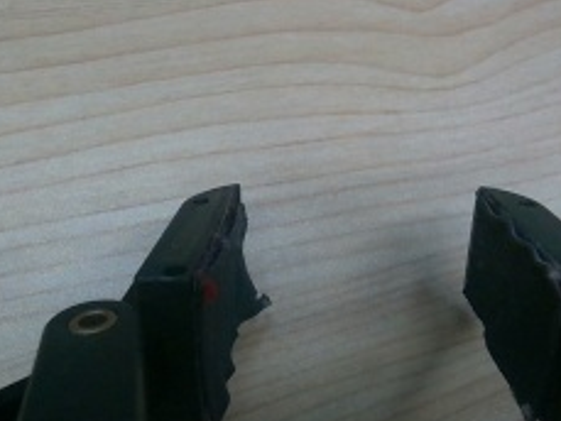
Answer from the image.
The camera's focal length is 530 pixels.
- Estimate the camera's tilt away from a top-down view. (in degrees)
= 28
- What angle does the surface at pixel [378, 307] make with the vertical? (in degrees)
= 90
